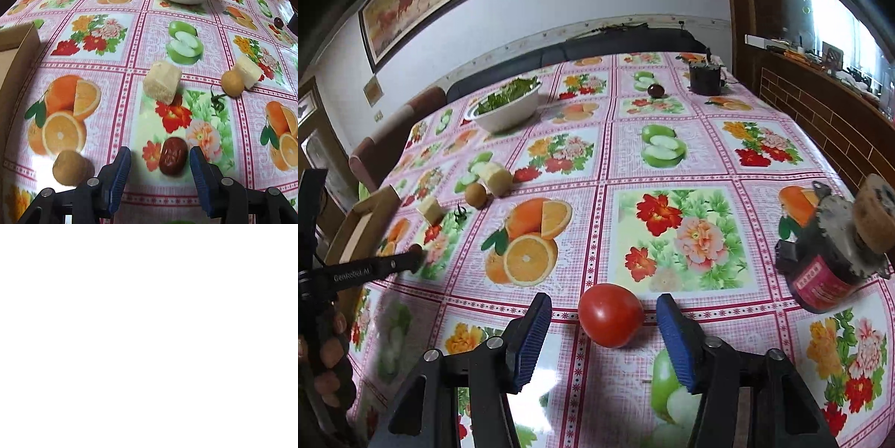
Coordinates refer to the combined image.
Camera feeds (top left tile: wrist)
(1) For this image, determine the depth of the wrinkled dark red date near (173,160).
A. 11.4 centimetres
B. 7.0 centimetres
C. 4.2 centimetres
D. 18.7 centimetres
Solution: A. 11.4 centimetres
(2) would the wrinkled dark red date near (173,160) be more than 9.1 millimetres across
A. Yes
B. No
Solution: A. Yes
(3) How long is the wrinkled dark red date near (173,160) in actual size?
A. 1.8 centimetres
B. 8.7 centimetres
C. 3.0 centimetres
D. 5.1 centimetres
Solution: C. 3.0 centimetres
